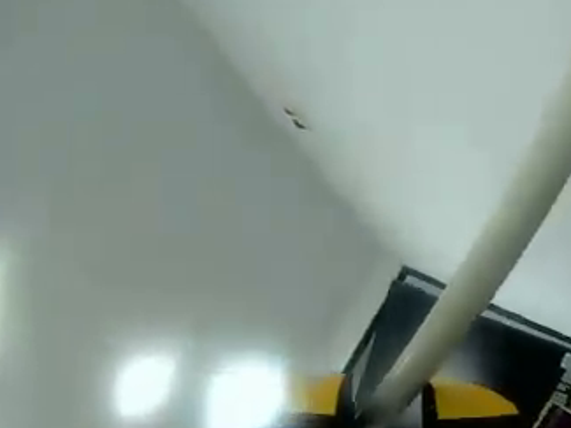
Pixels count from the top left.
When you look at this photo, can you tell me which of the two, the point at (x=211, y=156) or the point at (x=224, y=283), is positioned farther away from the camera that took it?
I think the point at (x=224, y=283).
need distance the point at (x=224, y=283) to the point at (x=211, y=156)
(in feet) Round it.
Around 2ft, point to point.
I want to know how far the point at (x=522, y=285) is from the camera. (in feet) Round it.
About 5ft from the camera.
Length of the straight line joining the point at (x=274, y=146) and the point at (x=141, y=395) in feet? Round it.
5ft or so.
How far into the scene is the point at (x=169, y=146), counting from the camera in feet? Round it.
Depth: 5ft.
